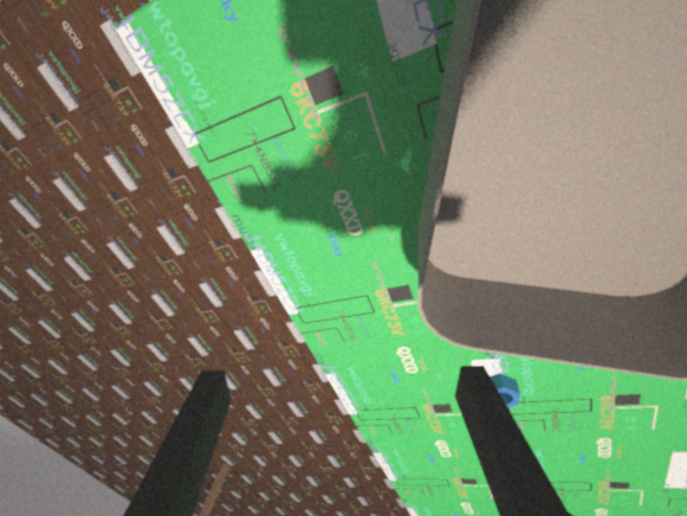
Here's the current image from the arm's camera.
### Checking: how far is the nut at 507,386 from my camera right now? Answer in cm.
That's 33.0 centimeters.

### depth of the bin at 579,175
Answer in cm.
21.9 centimeters, roughly.

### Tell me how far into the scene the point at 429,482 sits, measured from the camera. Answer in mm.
Approximately 501 millimeters.

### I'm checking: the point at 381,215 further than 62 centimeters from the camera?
no

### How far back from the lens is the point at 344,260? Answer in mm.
It's 296 millimeters away.

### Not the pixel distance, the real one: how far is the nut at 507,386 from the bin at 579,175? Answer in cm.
Roughly 21.2 centimeters in a straight line.

